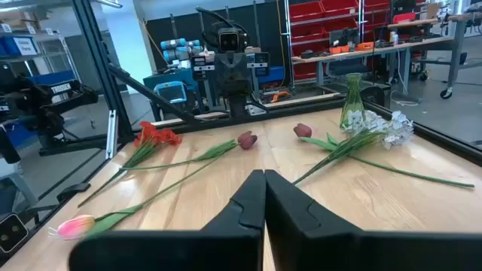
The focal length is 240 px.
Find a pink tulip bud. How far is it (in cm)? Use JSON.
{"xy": [72, 229], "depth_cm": 34.5}
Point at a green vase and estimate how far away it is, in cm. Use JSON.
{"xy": [354, 105], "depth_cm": 57.3}
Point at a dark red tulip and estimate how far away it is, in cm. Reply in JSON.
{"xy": [302, 130], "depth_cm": 55.9}
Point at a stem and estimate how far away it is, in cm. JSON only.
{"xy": [373, 164], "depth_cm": 43.0}
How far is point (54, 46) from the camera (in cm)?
412.6
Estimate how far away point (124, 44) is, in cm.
495.7
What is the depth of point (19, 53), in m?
3.39
